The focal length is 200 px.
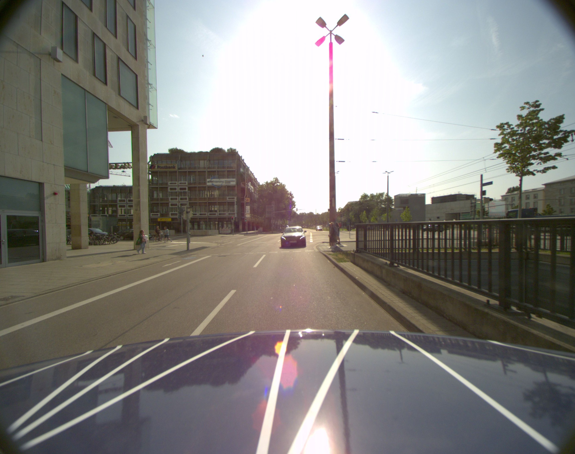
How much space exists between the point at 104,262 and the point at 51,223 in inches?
107

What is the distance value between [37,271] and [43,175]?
4296 millimetres

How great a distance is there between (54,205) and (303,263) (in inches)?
469

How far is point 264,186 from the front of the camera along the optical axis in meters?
59.8

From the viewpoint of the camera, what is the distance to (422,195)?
249ft

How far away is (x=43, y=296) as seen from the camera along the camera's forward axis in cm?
544

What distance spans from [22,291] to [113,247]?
15.1 meters

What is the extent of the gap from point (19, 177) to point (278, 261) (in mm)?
11131

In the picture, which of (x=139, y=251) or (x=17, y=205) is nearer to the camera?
(x=17, y=205)

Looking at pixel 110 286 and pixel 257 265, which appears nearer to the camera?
pixel 110 286

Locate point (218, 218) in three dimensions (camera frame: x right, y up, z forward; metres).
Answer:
(-18.07, 2.91, 52.25)

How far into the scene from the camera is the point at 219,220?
53.0 m

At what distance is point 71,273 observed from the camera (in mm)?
7705

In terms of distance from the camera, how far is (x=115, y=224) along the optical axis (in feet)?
158

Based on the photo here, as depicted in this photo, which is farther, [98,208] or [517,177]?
[98,208]

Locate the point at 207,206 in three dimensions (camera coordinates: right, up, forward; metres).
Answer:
(-21.49, 5.86, 53.20)

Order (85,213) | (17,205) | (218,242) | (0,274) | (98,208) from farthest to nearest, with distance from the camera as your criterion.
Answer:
(98,208) → (218,242) → (85,213) → (17,205) → (0,274)

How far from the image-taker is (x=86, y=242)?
15.9 metres

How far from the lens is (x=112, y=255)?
12.3 m

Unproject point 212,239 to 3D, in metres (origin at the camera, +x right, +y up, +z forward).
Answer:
(-10.15, -1.33, 26.88)

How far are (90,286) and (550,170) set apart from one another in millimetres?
16448

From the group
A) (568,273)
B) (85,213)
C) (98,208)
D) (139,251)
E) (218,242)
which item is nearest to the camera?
(568,273)

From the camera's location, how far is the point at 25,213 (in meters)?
8.46
